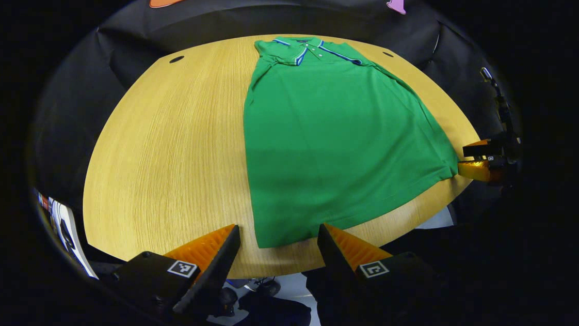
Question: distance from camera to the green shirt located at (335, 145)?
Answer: Approx. 183 mm

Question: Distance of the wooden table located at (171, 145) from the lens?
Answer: Approx. 175 mm

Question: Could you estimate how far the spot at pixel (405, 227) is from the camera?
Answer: Approx. 142 mm

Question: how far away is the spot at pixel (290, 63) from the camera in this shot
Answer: Approx. 272 mm

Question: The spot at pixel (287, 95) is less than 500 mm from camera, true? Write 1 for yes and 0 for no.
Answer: 1

